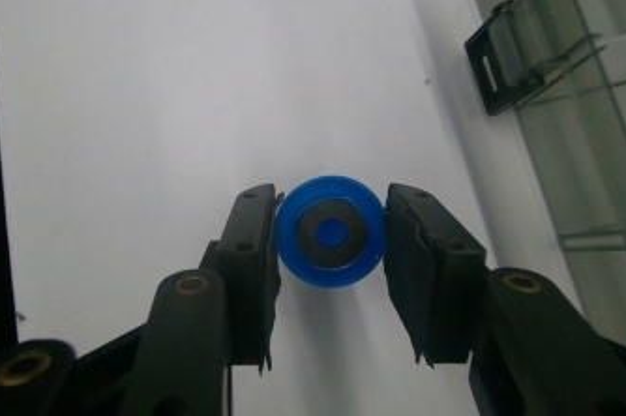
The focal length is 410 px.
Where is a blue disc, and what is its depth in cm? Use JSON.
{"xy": [319, 190], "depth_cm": 8.9}
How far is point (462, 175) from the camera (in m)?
0.137
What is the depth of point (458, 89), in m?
0.142
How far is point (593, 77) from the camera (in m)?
0.099
